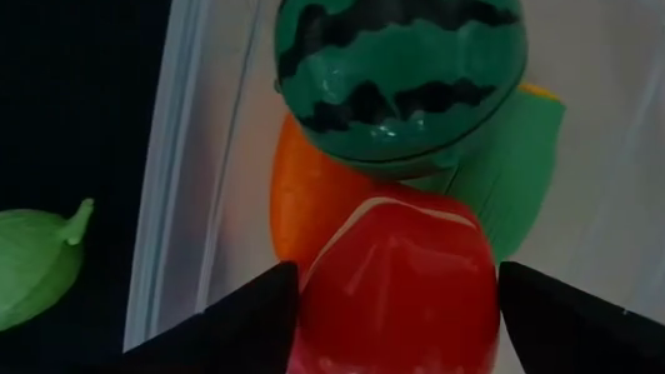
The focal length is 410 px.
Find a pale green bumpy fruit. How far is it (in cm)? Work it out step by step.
Pixel: (19, 243)
Edge pixels: (18, 210), (33, 315)
Size in pixels = sqrt((33 - 18)^2 + (315 - 210)^2) = 106 px
True size: about 4.4 cm
Depth = focal length * true size / size in pixels = 410 * 4.4 / 106 = 17.0 cm
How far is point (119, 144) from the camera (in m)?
0.172
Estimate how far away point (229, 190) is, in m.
0.179
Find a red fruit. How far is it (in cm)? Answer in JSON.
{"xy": [400, 314], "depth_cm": 9.8}
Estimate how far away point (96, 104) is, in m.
0.170
